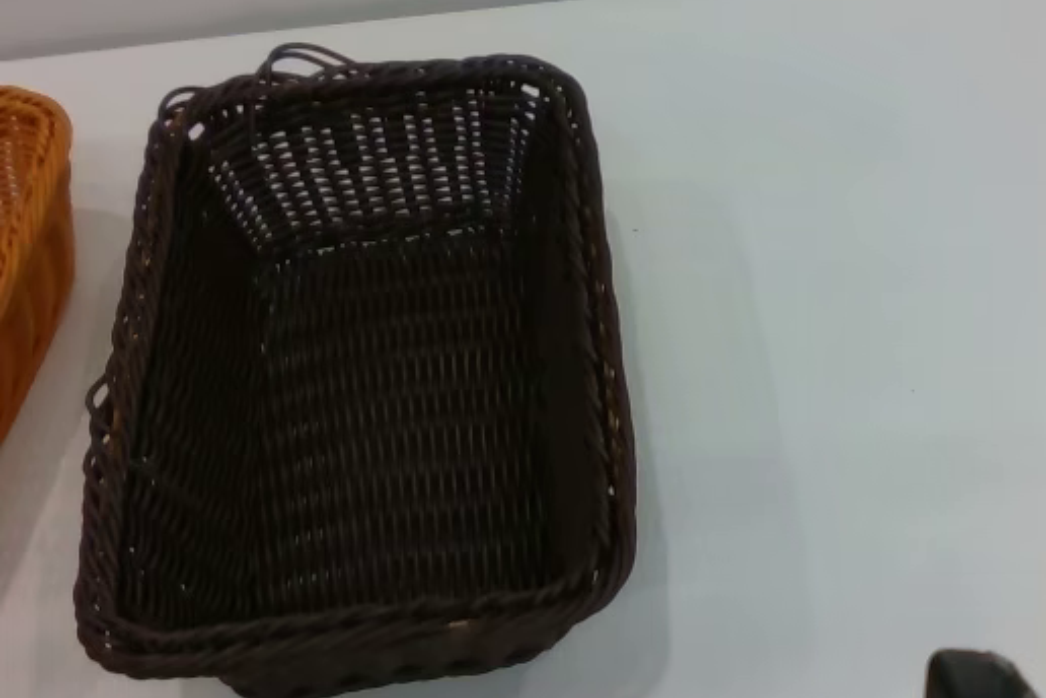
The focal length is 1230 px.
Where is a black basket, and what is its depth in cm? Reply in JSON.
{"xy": [353, 368], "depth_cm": 58.5}
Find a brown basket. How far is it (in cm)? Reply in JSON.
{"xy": [31, 248], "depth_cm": 56.3}
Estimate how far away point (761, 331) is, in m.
0.59
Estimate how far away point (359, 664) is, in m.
0.46
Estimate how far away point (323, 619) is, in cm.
43.1
